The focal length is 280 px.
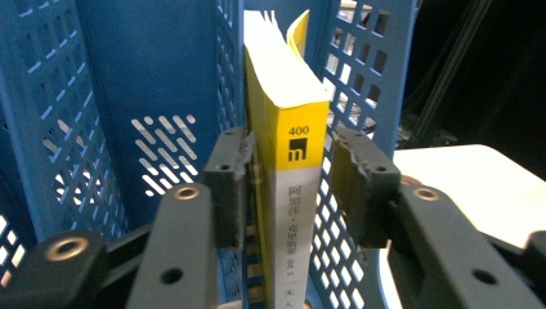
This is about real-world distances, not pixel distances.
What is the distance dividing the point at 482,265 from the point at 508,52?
5.134 feet

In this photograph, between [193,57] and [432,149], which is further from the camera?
[432,149]

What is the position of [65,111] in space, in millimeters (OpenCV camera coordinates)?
(-103, -21, 137)

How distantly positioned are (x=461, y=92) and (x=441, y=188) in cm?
125.6

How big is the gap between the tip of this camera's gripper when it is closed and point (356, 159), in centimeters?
2.9

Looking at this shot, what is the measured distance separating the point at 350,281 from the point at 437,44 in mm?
1623

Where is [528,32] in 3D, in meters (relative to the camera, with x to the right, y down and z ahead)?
(1.020, -0.487, 1.111)

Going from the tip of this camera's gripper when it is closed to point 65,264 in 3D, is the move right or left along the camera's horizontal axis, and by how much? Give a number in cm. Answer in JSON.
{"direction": "left", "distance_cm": 5.0}

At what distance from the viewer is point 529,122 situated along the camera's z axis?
1147 millimetres

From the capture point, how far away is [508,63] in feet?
3.929

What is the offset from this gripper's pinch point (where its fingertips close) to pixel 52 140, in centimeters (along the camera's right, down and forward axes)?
(-11.0, -0.8, 1.4)

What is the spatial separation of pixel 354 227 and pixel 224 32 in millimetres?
122

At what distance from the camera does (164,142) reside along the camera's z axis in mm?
235

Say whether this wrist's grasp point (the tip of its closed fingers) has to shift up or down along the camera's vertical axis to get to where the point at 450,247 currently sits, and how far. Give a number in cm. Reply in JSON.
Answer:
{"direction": "down", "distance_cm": 1.7}

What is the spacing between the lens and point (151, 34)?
18.6 cm

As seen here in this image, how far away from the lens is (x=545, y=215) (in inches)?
15.33

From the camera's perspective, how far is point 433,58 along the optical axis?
150.3cm

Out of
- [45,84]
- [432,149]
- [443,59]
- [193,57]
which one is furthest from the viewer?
[443,59]

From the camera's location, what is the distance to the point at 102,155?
0.190 metres

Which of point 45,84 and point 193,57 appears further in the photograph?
point 193,57

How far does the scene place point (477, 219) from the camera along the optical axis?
1.210 feet

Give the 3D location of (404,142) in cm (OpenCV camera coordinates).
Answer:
(79.2, -7.4, 167.2)

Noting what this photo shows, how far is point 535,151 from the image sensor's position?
113.8 centimetres

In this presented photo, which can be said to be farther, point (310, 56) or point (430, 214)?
point (310, 56)

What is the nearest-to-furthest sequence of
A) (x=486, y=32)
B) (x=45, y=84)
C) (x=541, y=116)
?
1. (x=45, y=84)
2. (x=541, y=116)
3. (x=486, y=32)

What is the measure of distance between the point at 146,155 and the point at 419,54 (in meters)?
1.655

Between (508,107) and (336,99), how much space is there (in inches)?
56.11
